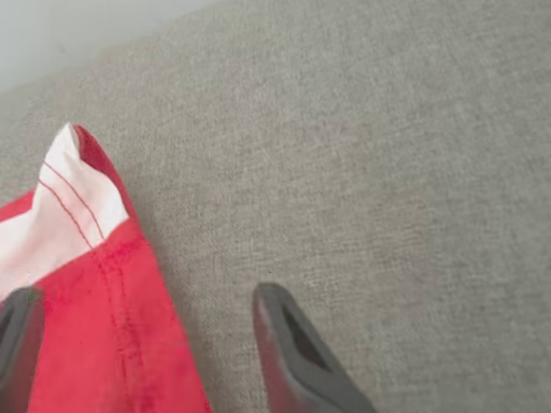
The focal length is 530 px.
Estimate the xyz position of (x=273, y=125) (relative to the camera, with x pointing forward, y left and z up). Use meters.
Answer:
(0.192, 0.001, 0.027)

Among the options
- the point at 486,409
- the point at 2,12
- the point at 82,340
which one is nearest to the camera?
the point at 486,409

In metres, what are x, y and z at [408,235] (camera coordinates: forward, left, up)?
(0.149, -0.034, -0.008)

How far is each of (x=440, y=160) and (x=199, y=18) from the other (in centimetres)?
14.7

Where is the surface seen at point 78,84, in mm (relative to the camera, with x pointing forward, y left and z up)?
(260, 97, 61)

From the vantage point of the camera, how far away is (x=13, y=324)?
0.09 metres

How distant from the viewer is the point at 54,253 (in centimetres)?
16.4

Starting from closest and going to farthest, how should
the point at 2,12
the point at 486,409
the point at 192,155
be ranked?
the point at 486,409, the point at 192,155, the point at 2,12

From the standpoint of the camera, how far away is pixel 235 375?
0.14 metres

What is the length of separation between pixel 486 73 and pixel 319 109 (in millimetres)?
49

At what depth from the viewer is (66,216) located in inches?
6.48

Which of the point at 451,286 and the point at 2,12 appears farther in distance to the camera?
the point at 2,12

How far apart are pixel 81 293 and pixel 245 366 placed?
5.9 cm

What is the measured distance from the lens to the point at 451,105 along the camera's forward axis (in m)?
0.17

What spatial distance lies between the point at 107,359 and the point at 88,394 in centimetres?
1.1

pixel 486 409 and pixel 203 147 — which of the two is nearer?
pixel 486 409

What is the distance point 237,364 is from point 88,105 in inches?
6.25

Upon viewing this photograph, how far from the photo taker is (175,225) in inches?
6.94

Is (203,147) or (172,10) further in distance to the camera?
(172,10)

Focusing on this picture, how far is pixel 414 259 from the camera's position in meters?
0.14

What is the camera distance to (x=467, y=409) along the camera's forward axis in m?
0.12

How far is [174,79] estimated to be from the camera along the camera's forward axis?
0.764 feet

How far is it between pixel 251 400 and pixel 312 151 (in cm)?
8.3
